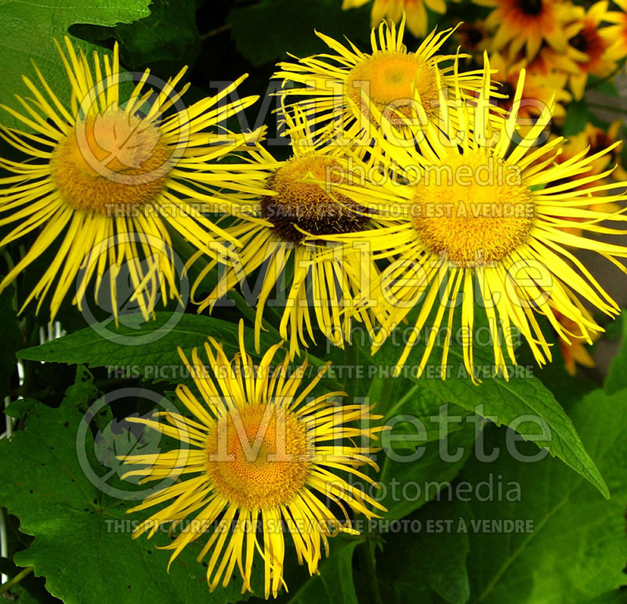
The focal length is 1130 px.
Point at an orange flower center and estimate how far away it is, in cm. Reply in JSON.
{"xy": [111, 163], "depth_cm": 29.5}
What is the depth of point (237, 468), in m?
0.328
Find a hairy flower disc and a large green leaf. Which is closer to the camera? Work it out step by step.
Hairy flower disc: pixel (473, 210), depth ≈ 30.3 cm
Large green leaf: pixel (155, 349), depth ≈ 33.8 cm
Depths: 30.3 < 33.8
Closer: hairy flower disc
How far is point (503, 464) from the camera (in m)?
0.482
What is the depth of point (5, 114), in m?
0.323
